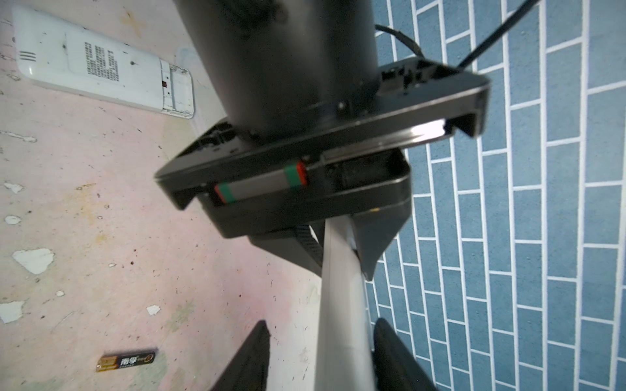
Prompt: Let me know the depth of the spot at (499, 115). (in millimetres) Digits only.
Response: 369

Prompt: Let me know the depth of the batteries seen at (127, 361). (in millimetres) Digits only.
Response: 210

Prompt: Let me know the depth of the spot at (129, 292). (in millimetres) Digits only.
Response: 221

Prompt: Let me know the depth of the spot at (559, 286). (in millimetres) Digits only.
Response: 380

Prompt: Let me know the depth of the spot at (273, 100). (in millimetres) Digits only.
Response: 61

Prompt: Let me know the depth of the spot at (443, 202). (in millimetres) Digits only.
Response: 450

